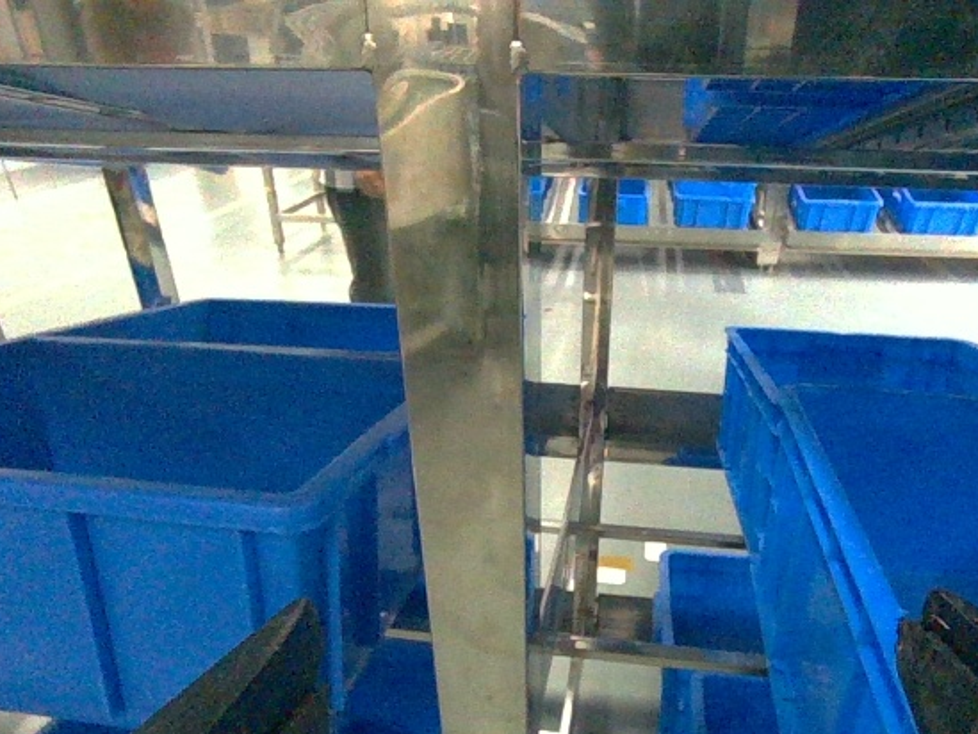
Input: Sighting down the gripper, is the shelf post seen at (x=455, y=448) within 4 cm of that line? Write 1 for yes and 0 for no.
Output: 0
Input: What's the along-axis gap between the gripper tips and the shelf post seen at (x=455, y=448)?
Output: around 12.1 cm
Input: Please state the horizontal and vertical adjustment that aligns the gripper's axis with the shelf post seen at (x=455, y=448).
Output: left 4.0 cm and down 4.6 cm
